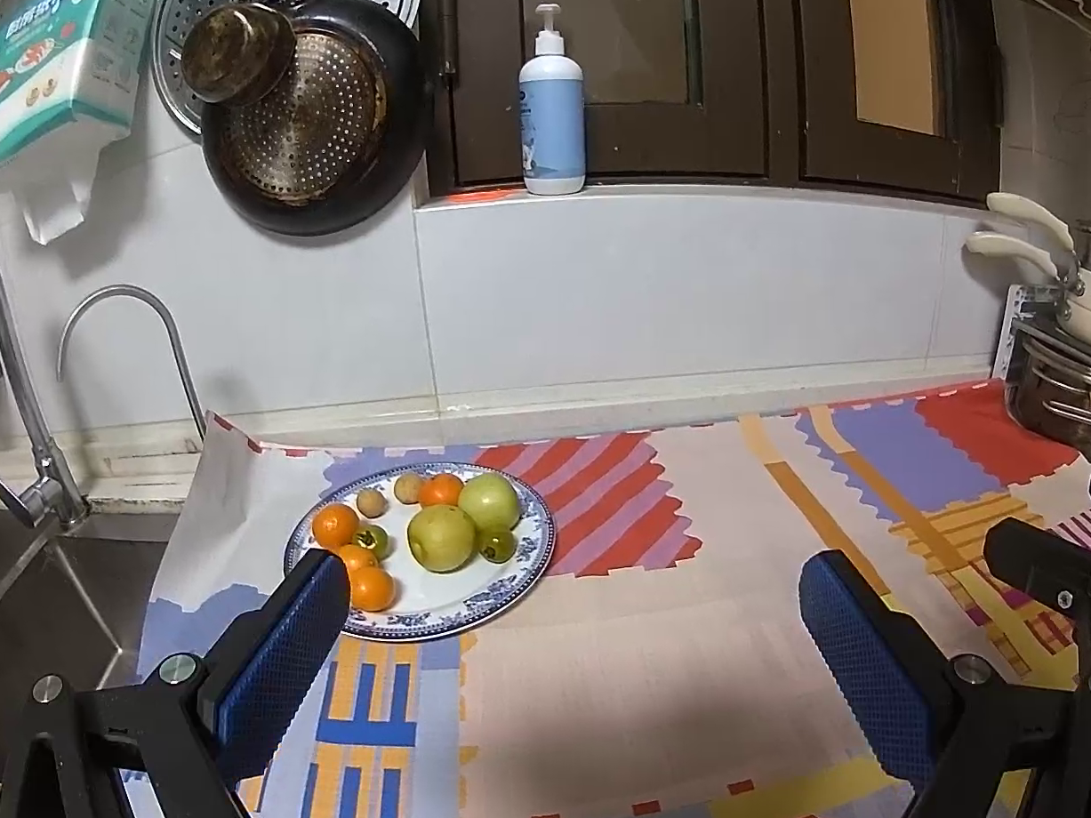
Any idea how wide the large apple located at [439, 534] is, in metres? 0.049 metres.
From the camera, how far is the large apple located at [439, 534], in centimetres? 36.6 centimetres.
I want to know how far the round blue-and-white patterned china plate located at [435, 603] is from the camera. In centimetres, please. 35.2 centimetres.
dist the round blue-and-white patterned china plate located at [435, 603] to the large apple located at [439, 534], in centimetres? 4.9 centimetres.
